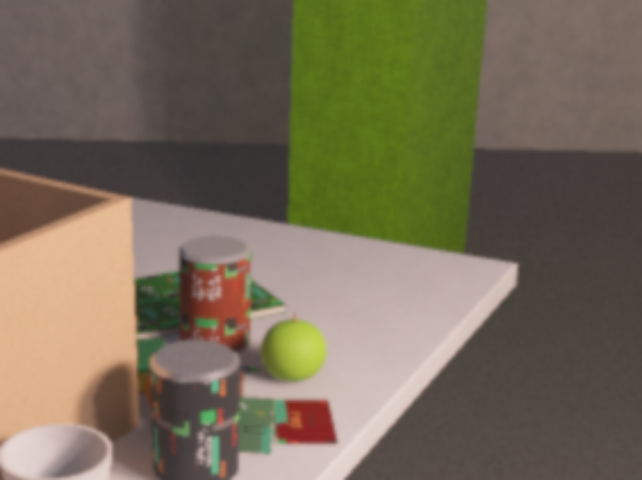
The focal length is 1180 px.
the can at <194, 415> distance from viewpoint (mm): 936
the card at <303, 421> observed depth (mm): 1087
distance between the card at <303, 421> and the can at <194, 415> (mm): 176
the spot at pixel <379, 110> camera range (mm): 2632
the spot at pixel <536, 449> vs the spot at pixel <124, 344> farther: spot at pixel <536, 449>
